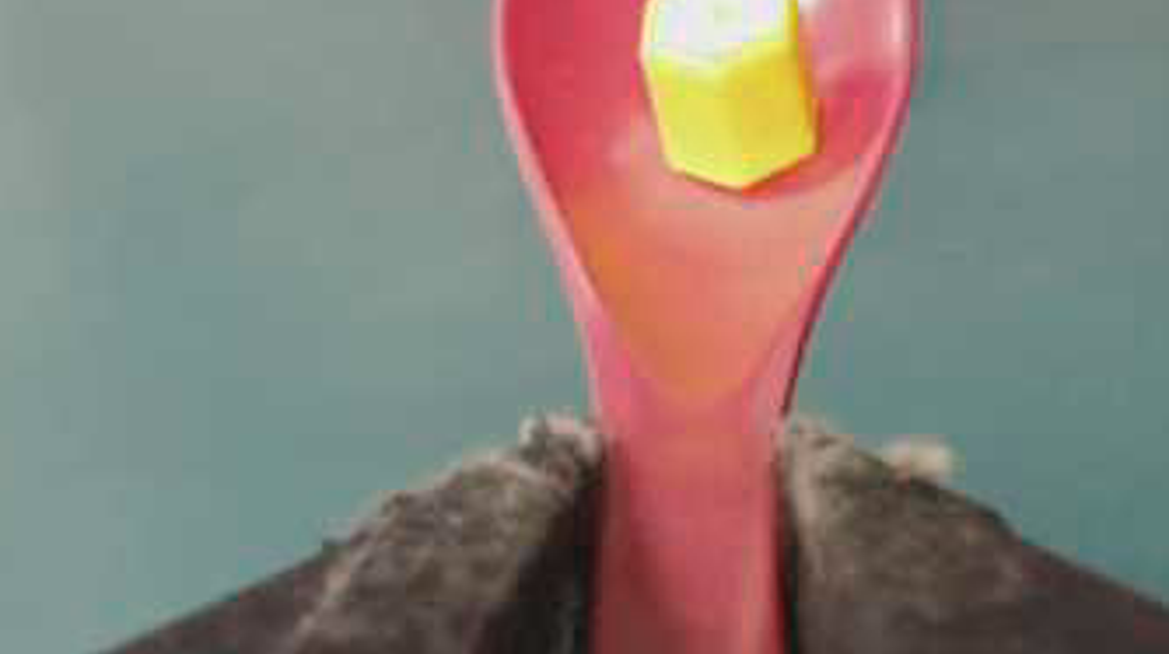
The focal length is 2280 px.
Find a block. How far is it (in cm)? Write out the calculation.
Position in the image: (733, 71)
Edge pixels: (649, 90), (804, 65)
Size in pixels = √((804 - 649)² + (90 - 65)²) = 157 px
Physical size ≈ 1.2 cm
Distance from the camera = focal length × physical size / size in pixels = 2280 × 1.2 / 157 = 17.4 cm
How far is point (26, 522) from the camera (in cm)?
50.9
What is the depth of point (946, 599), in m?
0.11
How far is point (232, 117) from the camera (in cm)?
59.2
